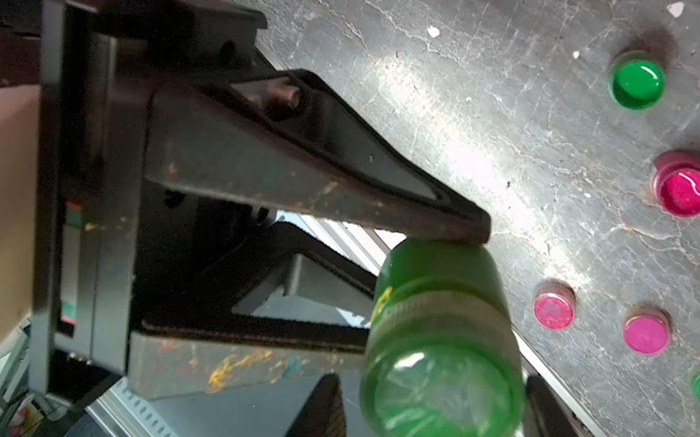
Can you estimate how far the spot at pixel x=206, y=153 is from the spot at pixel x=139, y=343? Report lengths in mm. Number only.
46
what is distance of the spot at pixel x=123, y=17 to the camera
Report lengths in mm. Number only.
103
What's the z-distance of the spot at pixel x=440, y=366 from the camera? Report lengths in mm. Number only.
87
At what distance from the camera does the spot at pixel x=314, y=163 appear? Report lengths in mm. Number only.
101
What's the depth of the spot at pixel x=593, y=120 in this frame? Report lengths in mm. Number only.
272
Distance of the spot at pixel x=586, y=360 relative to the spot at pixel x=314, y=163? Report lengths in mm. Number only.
339
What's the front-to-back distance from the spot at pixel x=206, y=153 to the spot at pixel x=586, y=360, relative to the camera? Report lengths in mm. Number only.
245
